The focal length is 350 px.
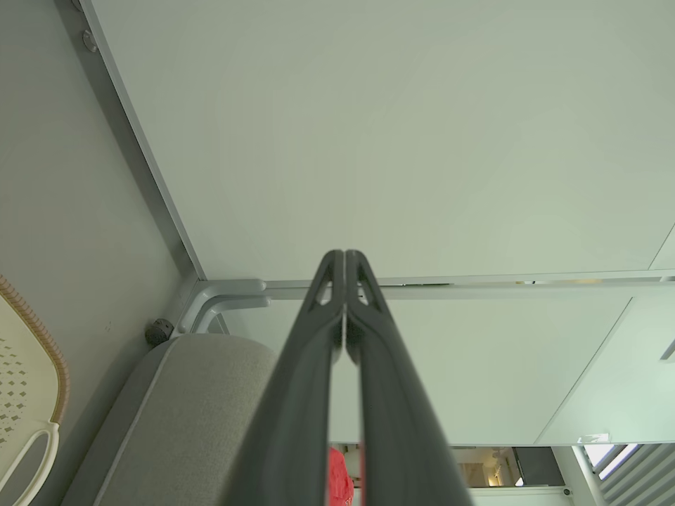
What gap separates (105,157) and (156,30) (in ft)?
0.879

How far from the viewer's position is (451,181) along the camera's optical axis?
711 mm

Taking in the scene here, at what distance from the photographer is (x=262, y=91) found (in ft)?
1.985

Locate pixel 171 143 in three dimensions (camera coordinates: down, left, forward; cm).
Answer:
(-22.0, 33.0, 67.3)

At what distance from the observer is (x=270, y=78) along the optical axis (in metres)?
0.590

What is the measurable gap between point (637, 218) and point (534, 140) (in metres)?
0.338

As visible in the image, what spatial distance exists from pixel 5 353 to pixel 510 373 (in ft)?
4.164

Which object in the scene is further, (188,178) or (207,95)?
(188,178)

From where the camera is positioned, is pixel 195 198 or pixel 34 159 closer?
pixel 34 159

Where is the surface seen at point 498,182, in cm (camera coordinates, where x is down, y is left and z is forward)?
(-14.6, -33.3, 70.8)

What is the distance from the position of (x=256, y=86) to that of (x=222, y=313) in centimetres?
66.1

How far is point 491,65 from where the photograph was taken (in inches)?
22.18

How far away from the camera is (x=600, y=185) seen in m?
0.696

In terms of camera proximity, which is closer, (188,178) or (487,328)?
(188,178)

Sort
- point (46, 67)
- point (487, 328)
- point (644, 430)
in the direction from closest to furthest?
1. point (46, 67)
2. point (487, 328)
3. point (644, 430)

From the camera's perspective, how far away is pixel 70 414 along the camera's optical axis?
573 millimetres

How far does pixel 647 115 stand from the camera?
0.596 meters

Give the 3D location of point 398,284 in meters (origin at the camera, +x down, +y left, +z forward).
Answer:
(0.086, -0.164, 0.932)

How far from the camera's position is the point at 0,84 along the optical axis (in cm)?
45.2

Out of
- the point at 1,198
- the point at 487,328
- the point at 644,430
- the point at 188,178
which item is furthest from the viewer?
the point at 644,430

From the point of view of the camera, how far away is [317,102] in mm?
616

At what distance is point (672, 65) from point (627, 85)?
0.072 metres

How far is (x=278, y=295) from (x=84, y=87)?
0.631 meters
